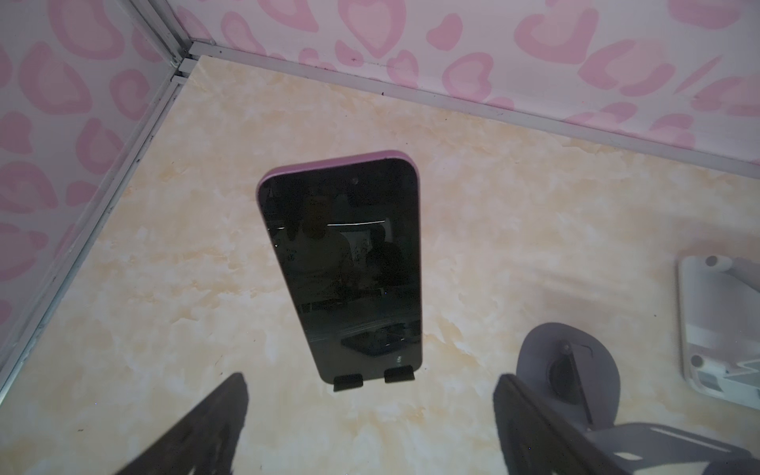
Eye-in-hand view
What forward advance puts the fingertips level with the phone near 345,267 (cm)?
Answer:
5.3
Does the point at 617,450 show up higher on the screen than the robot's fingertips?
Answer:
no
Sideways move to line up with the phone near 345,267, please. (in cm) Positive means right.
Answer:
-1.1
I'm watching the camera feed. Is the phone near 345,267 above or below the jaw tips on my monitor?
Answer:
above
